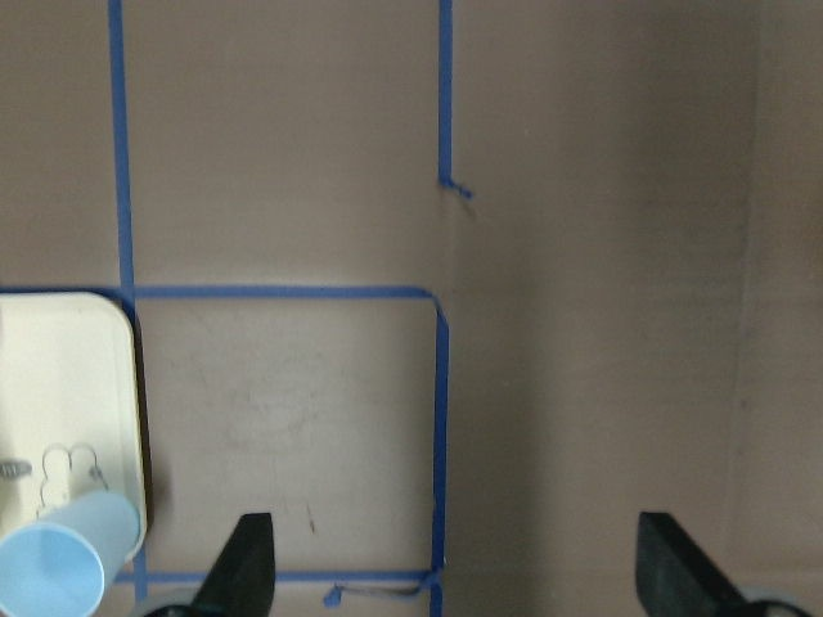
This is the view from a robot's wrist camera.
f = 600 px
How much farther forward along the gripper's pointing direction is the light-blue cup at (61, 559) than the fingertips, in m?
approx. 0.244 m
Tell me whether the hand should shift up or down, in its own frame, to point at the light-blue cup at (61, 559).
down
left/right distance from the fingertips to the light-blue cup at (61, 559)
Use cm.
26.5 cm left
